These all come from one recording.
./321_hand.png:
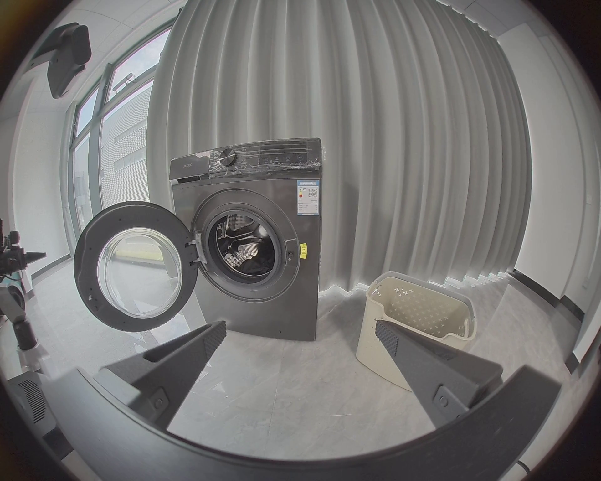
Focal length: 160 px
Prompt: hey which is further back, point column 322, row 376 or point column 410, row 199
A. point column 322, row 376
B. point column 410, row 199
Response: B.

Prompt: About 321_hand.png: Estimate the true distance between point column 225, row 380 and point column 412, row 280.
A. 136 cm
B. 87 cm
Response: B.

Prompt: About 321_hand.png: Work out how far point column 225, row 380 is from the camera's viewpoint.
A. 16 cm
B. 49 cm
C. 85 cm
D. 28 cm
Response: B.

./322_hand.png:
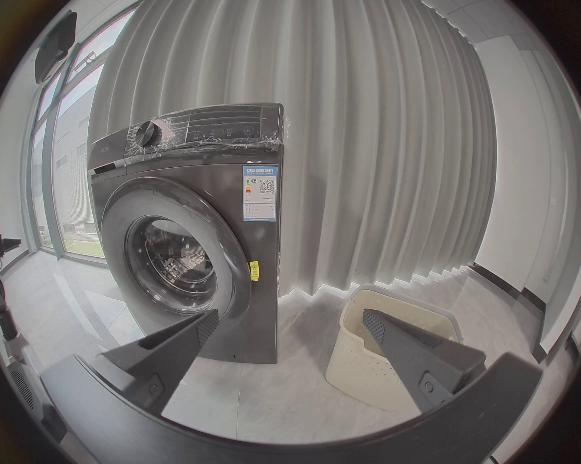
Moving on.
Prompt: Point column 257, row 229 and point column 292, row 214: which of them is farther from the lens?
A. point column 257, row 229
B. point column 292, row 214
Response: B.

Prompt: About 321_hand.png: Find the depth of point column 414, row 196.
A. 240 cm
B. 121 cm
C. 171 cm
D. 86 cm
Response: D.

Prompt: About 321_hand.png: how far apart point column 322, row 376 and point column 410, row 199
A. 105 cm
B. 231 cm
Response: A.

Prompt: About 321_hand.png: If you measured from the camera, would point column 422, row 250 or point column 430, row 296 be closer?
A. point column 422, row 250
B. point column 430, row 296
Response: B.

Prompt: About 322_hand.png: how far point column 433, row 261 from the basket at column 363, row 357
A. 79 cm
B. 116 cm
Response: B.

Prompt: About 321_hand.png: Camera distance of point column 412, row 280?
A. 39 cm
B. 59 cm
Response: B.

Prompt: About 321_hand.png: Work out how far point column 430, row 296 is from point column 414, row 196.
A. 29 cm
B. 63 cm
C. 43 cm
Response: B.

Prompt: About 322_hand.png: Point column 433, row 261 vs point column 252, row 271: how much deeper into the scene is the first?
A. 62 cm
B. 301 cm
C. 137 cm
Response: A.

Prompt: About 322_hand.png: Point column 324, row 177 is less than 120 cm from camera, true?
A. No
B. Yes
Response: B.

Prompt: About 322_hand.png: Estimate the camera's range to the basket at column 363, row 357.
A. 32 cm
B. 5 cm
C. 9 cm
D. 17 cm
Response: A.

